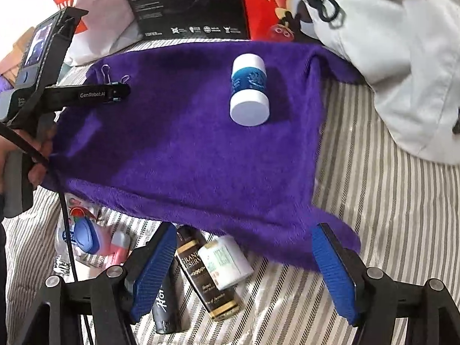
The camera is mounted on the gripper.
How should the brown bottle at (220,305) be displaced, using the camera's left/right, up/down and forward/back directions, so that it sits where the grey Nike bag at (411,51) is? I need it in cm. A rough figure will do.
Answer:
14 centimeters right; 18 centimeters up; 2 centimeters back
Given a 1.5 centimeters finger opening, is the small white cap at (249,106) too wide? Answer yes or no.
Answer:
yes
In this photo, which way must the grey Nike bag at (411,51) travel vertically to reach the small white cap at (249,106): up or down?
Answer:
down
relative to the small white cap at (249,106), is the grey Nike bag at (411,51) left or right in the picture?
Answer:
right
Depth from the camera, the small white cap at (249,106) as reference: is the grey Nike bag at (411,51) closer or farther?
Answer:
closer
